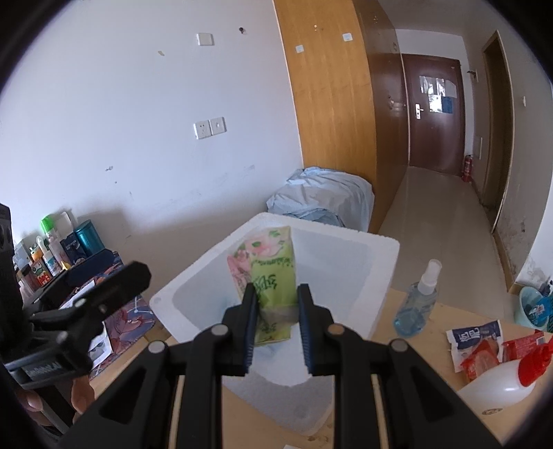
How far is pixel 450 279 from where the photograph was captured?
3.532 ft

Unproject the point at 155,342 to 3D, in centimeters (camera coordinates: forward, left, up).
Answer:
(6.7, 4.9, -4.3)

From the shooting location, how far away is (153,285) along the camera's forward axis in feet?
2.89

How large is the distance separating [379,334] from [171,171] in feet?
3.13

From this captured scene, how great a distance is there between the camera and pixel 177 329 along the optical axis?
0.14 m

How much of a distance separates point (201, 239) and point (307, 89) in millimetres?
1213

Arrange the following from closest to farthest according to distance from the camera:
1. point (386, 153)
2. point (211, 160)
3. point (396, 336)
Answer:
point (396, 336)
point (211, 160)
point (386, 153)

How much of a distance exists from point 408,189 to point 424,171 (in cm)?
101.6

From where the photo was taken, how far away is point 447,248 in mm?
1318

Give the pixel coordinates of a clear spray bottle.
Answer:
[420,300]

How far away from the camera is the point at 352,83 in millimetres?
1015

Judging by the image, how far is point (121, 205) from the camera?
0.69 metres

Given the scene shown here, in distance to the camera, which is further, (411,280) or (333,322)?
(411,280)

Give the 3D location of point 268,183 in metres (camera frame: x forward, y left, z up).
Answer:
(1.348, 0.059, 0.335)

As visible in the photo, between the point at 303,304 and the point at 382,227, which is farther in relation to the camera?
the point at 382,227

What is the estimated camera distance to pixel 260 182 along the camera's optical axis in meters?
1.29

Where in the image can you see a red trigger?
(531, 366)

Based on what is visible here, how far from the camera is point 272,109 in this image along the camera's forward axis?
1195 mm

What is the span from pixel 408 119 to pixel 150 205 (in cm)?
371.7
